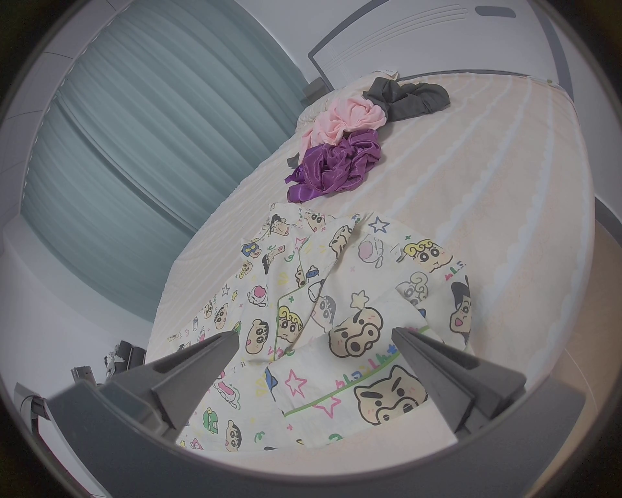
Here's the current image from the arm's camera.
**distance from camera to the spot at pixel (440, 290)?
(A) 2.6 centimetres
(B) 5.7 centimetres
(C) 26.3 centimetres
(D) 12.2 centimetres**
(D) 12.2 centimetres

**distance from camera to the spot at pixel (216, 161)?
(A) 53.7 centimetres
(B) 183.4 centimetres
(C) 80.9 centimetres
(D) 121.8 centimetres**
(D) 121.8 centimetres

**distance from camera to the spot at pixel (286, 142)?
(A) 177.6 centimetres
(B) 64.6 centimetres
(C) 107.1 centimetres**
(C) 107.1 centimetres

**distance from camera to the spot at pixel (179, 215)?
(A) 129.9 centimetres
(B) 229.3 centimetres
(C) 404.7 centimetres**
(A) 129.9 centimetres

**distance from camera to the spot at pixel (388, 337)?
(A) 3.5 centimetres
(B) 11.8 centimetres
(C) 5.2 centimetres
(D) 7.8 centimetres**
(B) 11.8 centimetres

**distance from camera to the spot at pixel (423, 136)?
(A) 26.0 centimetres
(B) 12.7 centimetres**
(A) 26.0 centimetres

